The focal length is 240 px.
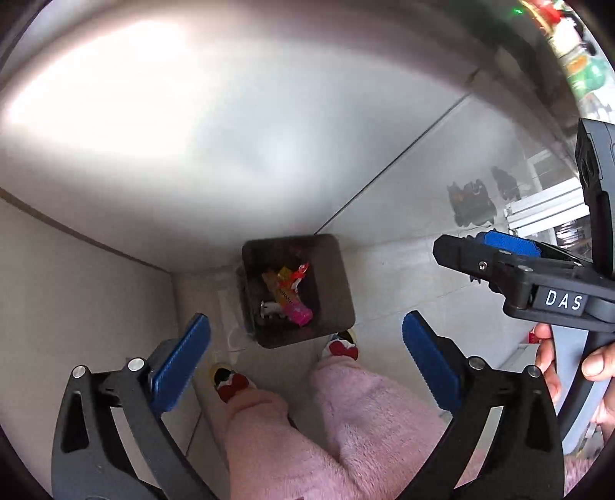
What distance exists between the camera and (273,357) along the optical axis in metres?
0.697

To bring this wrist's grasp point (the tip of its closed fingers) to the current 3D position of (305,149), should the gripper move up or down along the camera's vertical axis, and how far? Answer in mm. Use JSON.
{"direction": "up", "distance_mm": 114}

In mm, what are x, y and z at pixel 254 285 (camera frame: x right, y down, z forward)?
(-128, 90, 561)

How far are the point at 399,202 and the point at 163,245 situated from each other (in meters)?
0.413

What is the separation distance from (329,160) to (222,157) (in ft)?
0.313

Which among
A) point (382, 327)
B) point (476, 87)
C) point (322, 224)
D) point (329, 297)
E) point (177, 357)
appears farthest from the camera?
point (382, 327)

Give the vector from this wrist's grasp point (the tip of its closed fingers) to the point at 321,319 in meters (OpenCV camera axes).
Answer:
(0.033, 0.135, 0.414)

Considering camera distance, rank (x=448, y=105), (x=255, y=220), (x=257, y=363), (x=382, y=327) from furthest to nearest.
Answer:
1. (x=382, y=327)
2. (x=257, y=363)
3. (x=255, y=220)
4. (x=448, y=105)

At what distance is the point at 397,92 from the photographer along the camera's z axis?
121 millimetres

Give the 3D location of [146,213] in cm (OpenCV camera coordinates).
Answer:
(-18.1, -3.9, 22.0)

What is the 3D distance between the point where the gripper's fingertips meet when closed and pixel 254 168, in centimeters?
12.9

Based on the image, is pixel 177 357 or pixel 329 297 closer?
pixel 177 357

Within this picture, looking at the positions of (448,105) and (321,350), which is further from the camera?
(321,350)

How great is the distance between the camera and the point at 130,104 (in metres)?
0.083

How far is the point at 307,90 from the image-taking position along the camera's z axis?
115 millimetres

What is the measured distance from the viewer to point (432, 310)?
91.4 cm

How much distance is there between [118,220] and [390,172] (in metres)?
0.323

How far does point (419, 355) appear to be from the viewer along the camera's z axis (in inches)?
3.25

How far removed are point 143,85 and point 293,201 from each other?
22.7cm

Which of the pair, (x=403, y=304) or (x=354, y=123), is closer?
(x=354, y=123)

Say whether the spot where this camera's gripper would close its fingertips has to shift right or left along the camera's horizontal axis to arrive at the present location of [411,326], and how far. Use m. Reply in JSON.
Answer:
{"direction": "right", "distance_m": 0.046}

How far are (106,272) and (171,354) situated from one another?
1.064 ft

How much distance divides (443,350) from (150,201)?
0.258m

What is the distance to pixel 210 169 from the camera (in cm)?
17.7

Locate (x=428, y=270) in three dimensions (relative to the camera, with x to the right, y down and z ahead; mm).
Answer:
(536, 98, 949)

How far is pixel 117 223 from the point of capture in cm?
21.7

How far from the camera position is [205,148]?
148 mm
